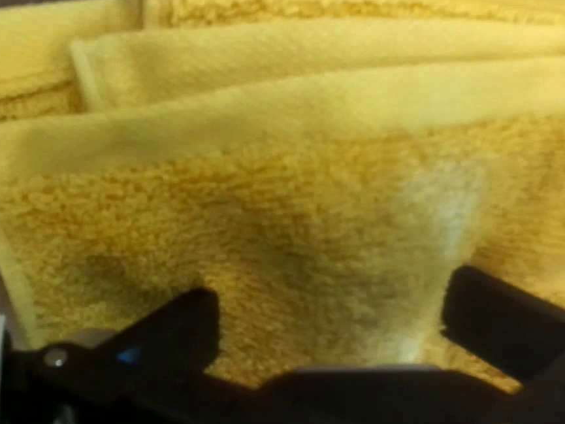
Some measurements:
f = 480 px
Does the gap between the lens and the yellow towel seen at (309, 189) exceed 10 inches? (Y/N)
N
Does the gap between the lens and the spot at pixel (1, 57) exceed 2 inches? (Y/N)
Y
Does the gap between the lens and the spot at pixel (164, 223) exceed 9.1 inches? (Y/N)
N
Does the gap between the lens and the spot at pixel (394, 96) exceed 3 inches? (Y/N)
Y
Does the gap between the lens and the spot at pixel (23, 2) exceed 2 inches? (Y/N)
Y
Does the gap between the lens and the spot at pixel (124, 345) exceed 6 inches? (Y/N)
N
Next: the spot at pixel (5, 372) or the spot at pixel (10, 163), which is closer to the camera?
The spot at pixel (5, 372)
